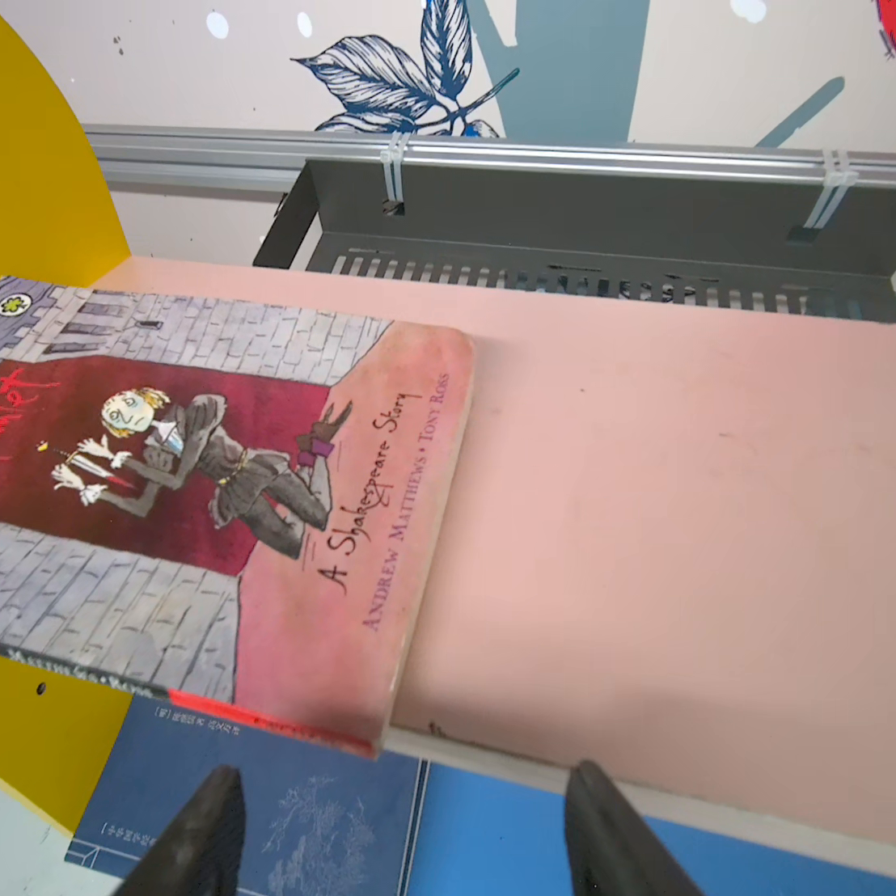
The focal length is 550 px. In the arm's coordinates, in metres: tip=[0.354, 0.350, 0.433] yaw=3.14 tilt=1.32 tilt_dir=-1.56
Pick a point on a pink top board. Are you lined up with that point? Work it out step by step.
Pink top board: at (809, 571)
Where the gripper would land if it went straight down: (404, 824)
Offset right in the image ~ 0.107 m
Offset up in the image ~ 0.053 m
Image right, in the arm's axes = (cos(yaw), sin(yaw)) = (cos(3.14), sin(3.14)) = (-1.000, 0.002)
Image up, in the arm's axes = (-sin(yaw), cos(yaw)) = (-0.002, -1.000)
Move = offset right * image right + offset up * image up = 0.107 * (-1.000, 0.002) + 0.053 * (-0.002, -1.000) = (-0.107, -0.053) m
Goal = tip + move = (0.354, 0.350) + (-0.107, -0.053) = (0.247, 0.297) m
Length of the move = sqrt((-0.107)**2 + (-0.053)**2) = 0.119 m
Lined up (within 0.02 m)? 0.119 >= 0.02, so no
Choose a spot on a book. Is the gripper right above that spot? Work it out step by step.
Book: at (136, 493)
Where the gripper would land if it went straight down: (404, 824)
Offset right in the image ~ -0.075 m
Offset up in the image ~ 0.078 m
Image right, in the arm's axes = (cos(yaw), sin(yaw)) = (cos(3.14), sin(3.14)) = (-1.000, 0.002)
Image up, in the arm's axes = (-sin(yaw), cos(yaw)) = (-0.002, -1.000)
Move = offset right * image right + offset up * image up = -0.075 * (-1.000, 0.002) + 0.078 * (-0.002, -1.000) = (0.075, -0.078) m
Goal = tip + move = (0.354, 0.350) + (0.075, -0.078) = (0.429, 0.272) m
Length of the move = sqrt(0.075**2 + (-0.078)**2) = 0.108 m
Lined up (within 0.02 m)? 0.108 >= 0.02, so no
